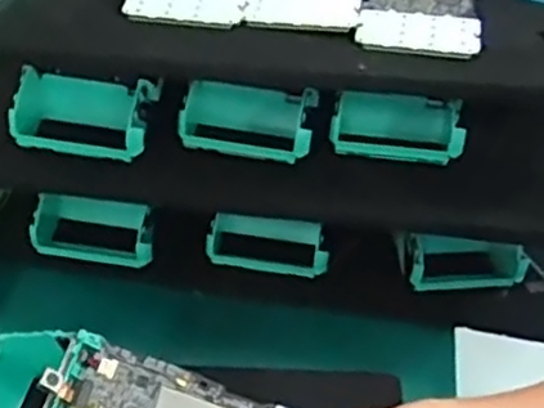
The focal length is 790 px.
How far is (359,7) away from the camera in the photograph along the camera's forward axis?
44.1cm

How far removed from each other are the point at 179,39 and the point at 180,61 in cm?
3.5

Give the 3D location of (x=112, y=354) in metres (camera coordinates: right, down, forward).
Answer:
(-0.076, 0.072, 0.378)

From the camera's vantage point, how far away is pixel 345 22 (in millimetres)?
434

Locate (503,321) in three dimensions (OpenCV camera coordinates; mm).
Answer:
(137, 69, 469)

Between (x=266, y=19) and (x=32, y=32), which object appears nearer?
(x=32, y=32)

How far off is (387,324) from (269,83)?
16.8 cm

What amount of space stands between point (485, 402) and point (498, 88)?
15.0cm

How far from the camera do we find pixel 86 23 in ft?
1.381

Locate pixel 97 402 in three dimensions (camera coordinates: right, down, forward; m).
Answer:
(-0.079, 0.090, 0.361)

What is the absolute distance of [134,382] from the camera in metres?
0.374

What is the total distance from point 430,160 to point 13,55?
0.727 feet

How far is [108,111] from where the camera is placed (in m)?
0.437

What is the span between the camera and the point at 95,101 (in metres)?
0.435

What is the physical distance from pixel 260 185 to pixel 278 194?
0.011 meters

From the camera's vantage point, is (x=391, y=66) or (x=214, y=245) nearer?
(x=391, y=66)

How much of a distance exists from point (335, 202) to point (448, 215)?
59 mm

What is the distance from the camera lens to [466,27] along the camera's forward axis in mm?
430

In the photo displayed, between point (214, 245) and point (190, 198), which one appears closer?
point (190, 198)

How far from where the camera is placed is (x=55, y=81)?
1.421 feet

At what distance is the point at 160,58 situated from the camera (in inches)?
15.07
